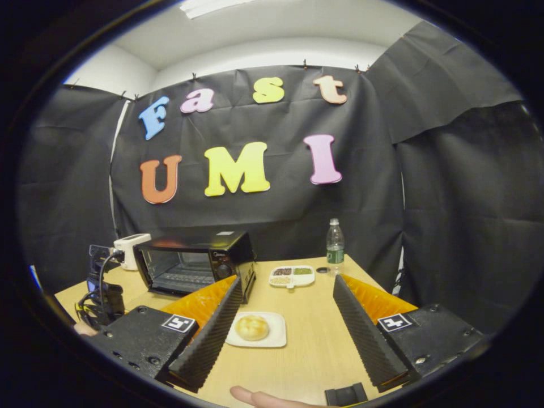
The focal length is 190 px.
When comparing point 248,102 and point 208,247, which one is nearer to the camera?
point 208,247

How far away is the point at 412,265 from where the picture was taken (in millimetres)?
724

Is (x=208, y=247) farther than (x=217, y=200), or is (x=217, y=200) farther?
(x=217, y=200)

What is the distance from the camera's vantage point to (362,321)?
7.2 centimetres

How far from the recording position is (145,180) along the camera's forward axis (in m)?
0.954

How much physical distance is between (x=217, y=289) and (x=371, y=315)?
0.376 ft

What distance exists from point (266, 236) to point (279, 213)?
150 mm

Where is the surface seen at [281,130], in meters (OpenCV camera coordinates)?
(0.046, -0.476, 0.947)

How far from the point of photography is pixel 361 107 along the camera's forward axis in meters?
0.888

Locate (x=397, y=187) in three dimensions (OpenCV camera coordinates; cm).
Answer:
(71.3, -11.0, 84.8)

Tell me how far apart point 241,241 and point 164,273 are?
0.335 m

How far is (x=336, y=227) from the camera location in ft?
1.903

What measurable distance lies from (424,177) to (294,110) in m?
0.835

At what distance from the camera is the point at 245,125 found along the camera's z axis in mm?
951

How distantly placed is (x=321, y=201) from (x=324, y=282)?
496 mm

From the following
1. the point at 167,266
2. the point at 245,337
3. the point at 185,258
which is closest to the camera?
the point at 245,337

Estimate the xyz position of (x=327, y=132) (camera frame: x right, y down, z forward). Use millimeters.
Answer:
(303, -457, 911)

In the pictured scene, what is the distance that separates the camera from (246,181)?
948 millimetres

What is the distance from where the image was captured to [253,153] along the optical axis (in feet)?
3.126

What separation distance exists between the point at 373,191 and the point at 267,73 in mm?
1129

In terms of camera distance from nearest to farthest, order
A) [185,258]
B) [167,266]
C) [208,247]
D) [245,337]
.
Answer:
[245,337], [208,247], [167,266], [185,258]

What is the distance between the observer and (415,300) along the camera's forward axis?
2.070 ft

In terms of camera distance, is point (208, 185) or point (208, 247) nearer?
point (208, 247)
